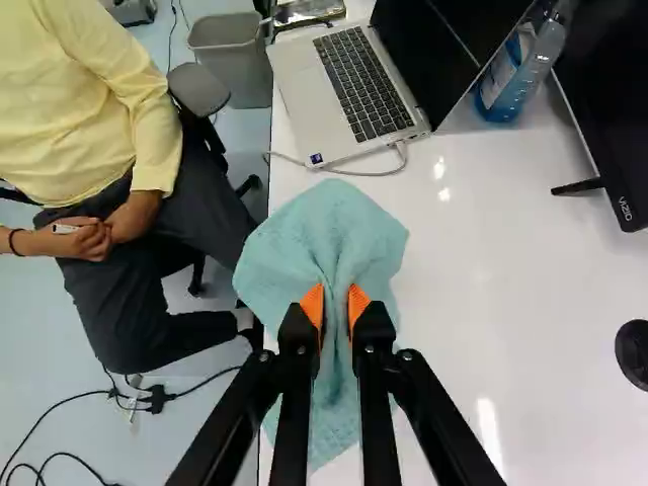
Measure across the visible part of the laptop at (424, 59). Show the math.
True size ≈ 33.9 cm
Endpoints: (286, 104), (511, 32)
Size in the image = √((511 - 286)² + (104 - 32)²) = 236 px
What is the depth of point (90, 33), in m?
0.433
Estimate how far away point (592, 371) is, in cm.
29.3
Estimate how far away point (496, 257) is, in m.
0.345
